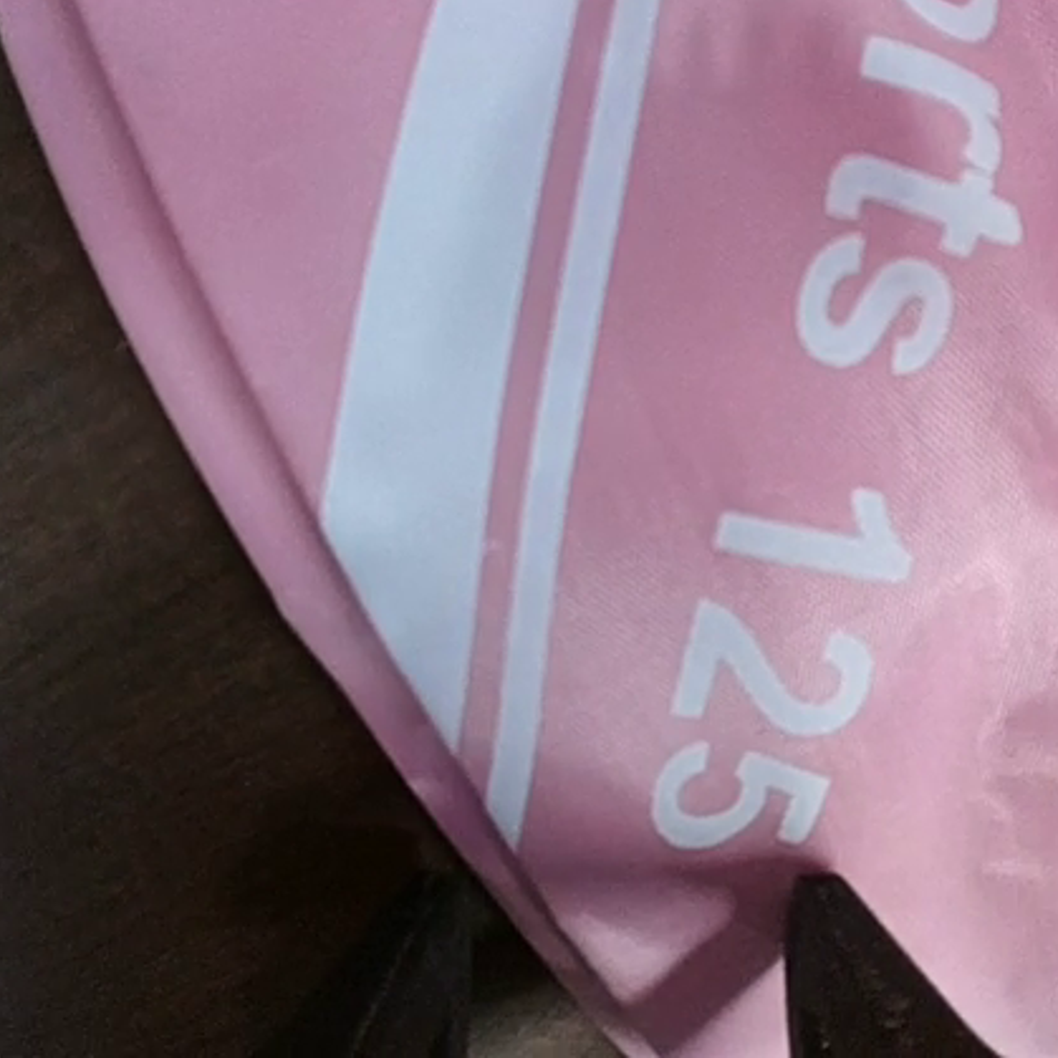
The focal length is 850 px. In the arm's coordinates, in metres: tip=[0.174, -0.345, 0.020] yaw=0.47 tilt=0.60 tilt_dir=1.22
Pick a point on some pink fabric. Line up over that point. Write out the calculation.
Pink fabric: at (685, 289)
Spot straight below the gripper: (628, 918)
Offset right in the image ≈ 0.003 m
Offset up in the image ≈ 0.072 m
Image right, in the arm's axes = (cos(yaw), sin(yaw)) = (cos(0.47), sin(0.47)) = (0.892, 0.453)
Image up, in the arm's axes = (-sin(yaw), cos(yaw)) = (-0.453, 0.892)
Move = offset right × image right + offset up × image up = 0.003 × (0.892, 0.453) + 0.072 × (-0.453, 0.892) = (-0.030, 0.066) m
Target = tip + move = (0.174, -0.345) + (-0.030, 0.066) = (0.144, -0.279) m
Length of the move = √((-0.030)² + 0.066²) = 0.072 m
Already lined up (within 0.02 m)? 0.072 ≥ 0.02, so no
